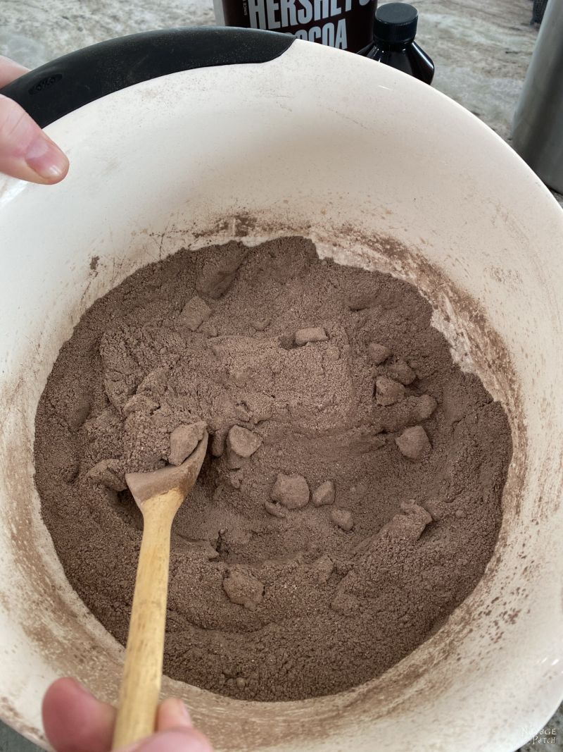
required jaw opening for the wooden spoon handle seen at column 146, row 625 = 1.3 cm
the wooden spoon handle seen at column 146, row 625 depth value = 36.5 cm
